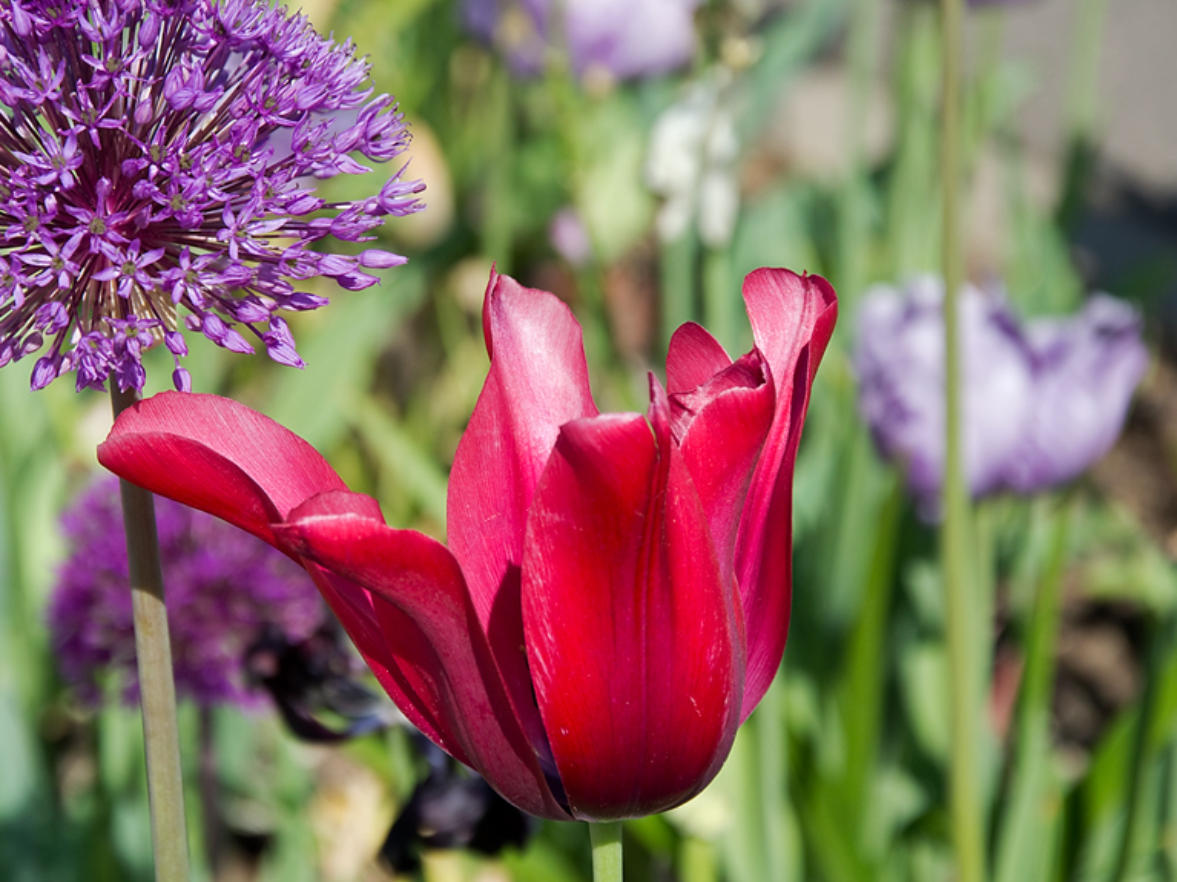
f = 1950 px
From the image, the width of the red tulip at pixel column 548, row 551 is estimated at 86 mm.
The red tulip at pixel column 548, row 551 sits 235 mm from the camera.
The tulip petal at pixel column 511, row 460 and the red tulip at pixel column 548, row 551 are 26 mm apart.
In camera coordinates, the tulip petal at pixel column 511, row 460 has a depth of 259 mm.
